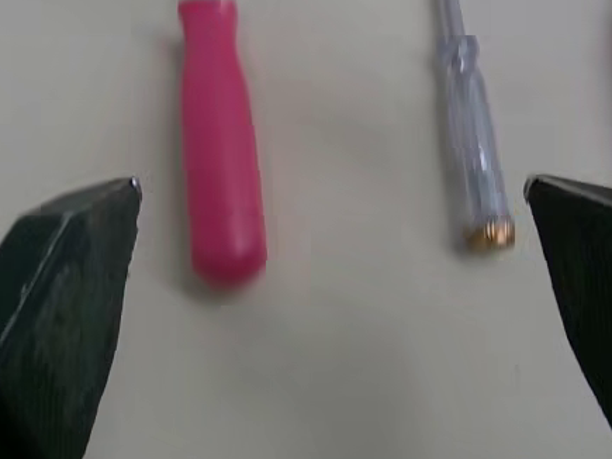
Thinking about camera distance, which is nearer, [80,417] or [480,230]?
[80,417]

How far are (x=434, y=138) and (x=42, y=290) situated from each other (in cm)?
12.3

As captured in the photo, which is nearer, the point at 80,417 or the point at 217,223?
the point at 80,417

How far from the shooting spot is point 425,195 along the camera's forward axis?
15.4cm

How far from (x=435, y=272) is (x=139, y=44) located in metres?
0.109

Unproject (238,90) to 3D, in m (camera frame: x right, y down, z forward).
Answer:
(-0.019, -0.039, 0.153)

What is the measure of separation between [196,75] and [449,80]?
2.97 inches

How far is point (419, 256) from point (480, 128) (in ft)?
0.145

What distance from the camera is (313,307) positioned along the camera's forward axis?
0.466ft

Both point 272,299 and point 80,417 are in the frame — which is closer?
point 80,417

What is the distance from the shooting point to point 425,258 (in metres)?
0.148

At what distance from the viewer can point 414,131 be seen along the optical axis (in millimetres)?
160

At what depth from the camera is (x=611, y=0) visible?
0.582 feet

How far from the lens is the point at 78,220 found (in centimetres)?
7.2

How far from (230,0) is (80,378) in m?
0.126

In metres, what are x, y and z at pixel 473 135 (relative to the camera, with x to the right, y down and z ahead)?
(0.049, -0.027, 0.160)

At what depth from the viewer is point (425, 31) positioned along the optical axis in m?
0.171

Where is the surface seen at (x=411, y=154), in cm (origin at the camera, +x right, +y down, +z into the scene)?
(3.0, -2.2, 15.8)

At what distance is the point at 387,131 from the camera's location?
0.160m

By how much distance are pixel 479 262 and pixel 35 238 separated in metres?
0.112

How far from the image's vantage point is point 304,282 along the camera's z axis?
144 mm
